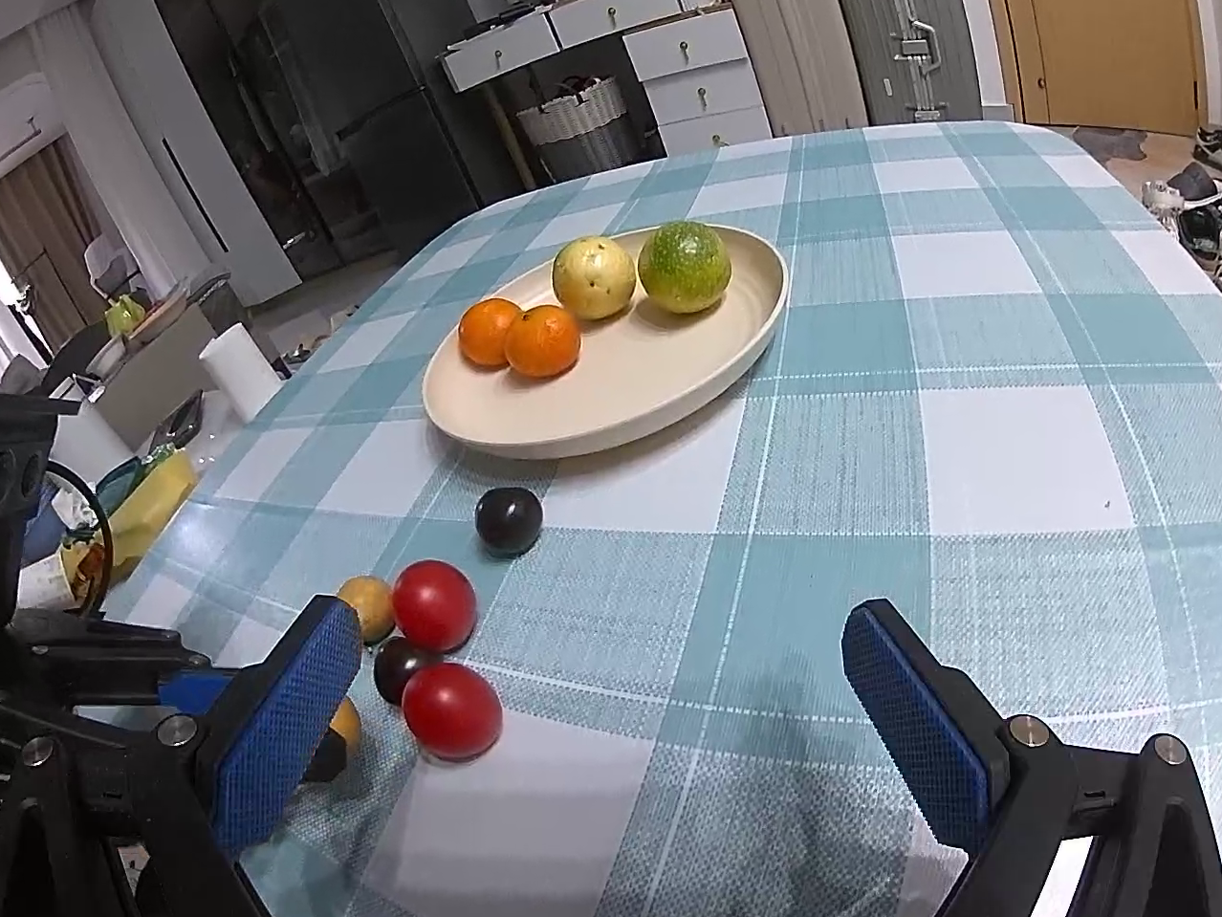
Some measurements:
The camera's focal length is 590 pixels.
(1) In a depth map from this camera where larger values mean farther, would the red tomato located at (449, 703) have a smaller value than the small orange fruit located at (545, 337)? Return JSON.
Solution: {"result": "yes"}
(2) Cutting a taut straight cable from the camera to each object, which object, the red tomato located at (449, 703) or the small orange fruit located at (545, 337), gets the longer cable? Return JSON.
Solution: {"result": "the small orange fruit"}
